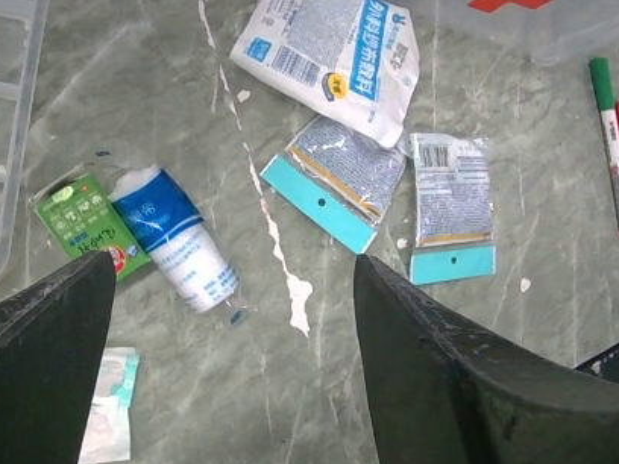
Question: If the green packet at (73, 206) gets towed away from the middle of the image, which side goes first, right or left?
Answer: Left

Question: With x increasing rightward, is the step dx from the image centre to the green packet at (73, 206) positive?
Answer: No

